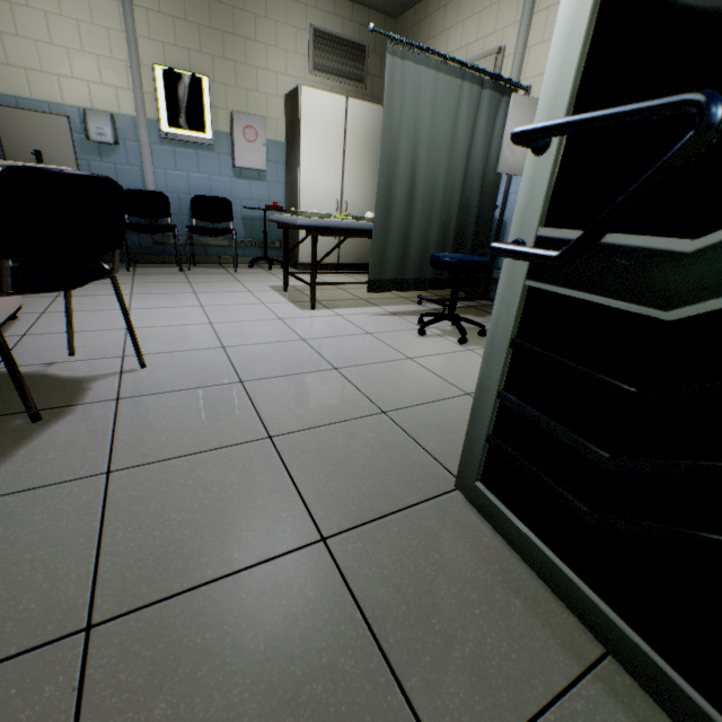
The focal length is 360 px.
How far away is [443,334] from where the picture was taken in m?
2.74

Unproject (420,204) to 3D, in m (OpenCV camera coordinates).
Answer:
(0.49, -1.28, 2.96)

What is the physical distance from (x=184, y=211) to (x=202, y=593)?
4.88 m

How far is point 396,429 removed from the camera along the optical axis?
57.6 inches

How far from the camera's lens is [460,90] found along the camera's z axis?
9.18ft

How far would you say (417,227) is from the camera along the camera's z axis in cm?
303

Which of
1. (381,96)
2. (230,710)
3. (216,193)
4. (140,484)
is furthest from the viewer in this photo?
(381,96)

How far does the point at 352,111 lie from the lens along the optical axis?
455 centimetres

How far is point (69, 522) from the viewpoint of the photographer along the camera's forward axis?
0.93 metres

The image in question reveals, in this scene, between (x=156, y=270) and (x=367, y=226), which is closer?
(x=367, y=226)

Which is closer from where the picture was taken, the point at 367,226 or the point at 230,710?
the point at 230,710

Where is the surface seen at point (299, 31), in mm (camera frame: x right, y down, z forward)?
(-762, -4092, 4477)

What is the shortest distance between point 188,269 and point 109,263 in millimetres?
993

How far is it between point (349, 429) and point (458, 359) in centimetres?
110

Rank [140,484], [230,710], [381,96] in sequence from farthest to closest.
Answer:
[381,96], [140,484], [230,710]

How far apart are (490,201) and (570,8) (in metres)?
2.87

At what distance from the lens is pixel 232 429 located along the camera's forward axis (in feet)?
4.50

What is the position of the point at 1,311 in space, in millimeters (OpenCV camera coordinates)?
(-1993, -272, 2002)

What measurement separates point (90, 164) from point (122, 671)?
504 cm

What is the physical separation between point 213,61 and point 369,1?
7.06 ft

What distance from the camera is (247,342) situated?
2.25 metres

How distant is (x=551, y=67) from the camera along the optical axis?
2.42 feet

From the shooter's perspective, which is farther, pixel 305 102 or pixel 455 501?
pixel 305 102
